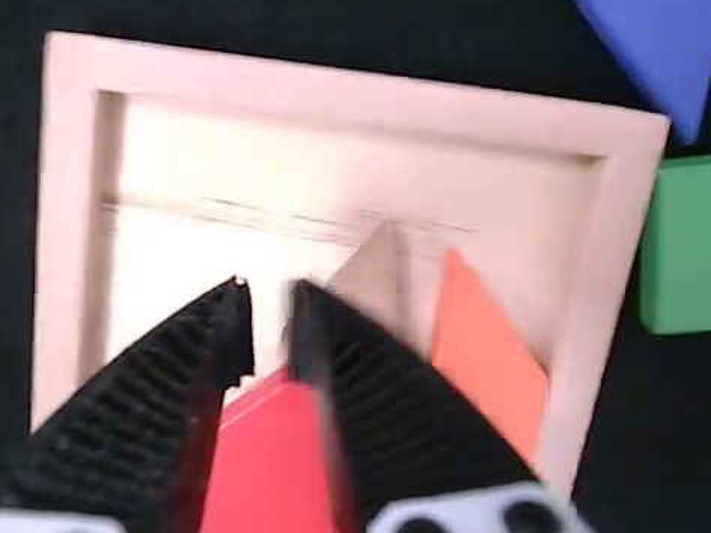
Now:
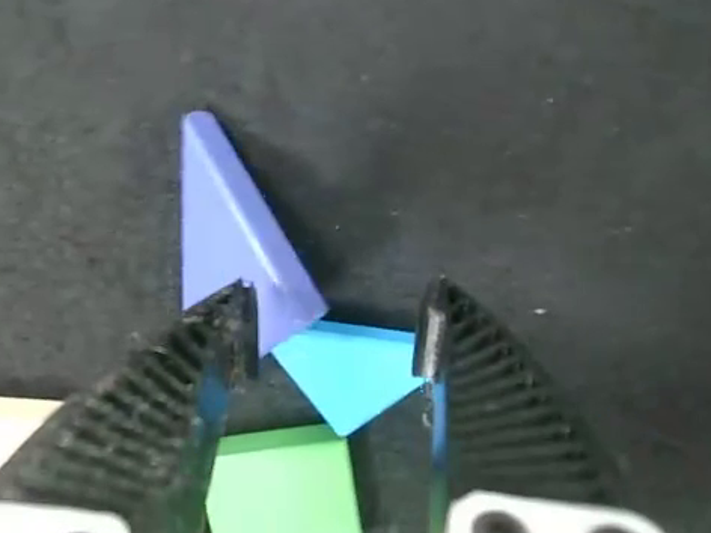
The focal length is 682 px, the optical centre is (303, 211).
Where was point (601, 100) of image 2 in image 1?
out of view
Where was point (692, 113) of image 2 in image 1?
out of view
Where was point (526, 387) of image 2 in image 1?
on the gripper
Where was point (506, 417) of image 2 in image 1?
on the gripper
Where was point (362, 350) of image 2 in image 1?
out of view
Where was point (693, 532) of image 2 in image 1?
out of view
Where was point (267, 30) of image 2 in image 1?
out of view
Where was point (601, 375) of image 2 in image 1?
out of view
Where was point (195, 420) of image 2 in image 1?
on the gripper
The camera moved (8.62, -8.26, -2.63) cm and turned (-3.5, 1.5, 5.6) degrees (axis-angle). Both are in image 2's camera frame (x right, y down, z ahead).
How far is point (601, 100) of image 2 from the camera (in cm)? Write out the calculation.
Same point in image 1: out of view, so can't triangulate
Estimated depth: about 14.0 cm
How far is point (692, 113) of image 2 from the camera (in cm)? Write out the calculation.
Same point in image 1: out of view, so can't triangulate
Estimated depth: about 14.0 cm
